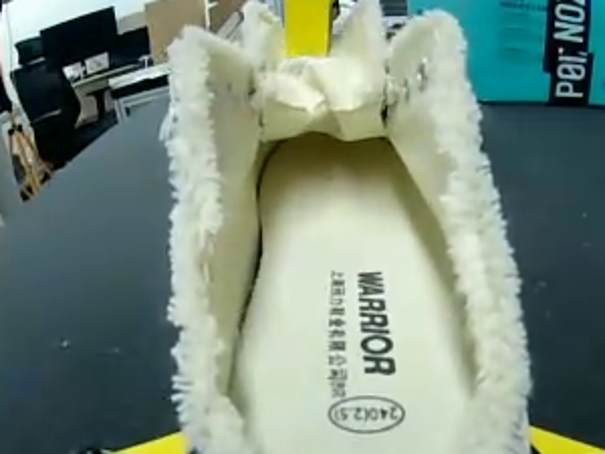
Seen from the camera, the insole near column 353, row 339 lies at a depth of 105 millimeters.
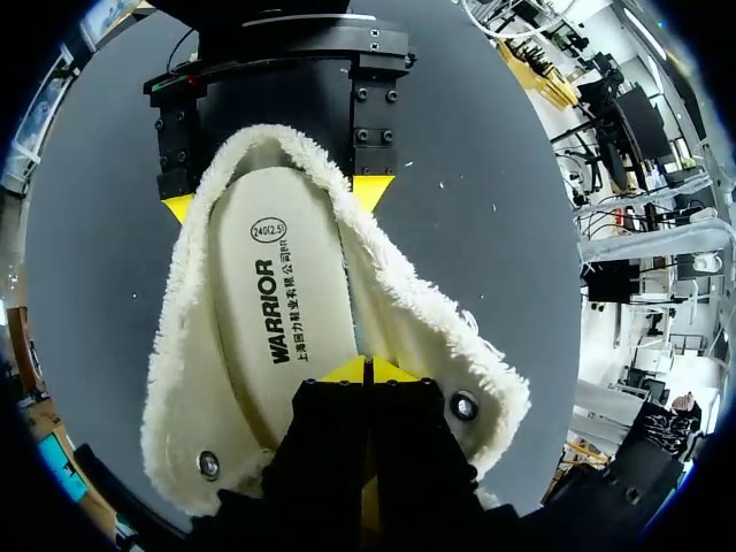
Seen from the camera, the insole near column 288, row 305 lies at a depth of 105 millimeters.
